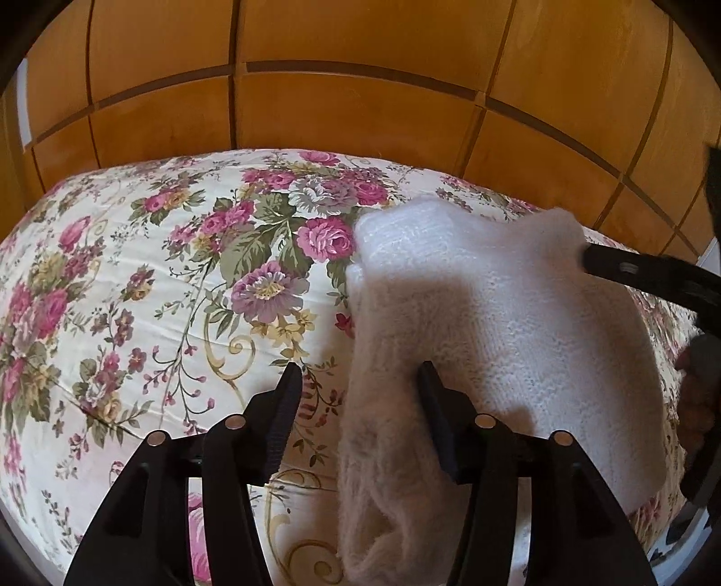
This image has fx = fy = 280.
- the point at <575, 375> to the point at <201, 300> straight line (m): 0.25
- the point at <185, 327> to the point at <445, 195> straight line (m): 0.32
- the point at <352, 151> to the point at <149, 267> straight line (m): 0.34
- sensor-to-point at <575, 375> distance (m): 0.10
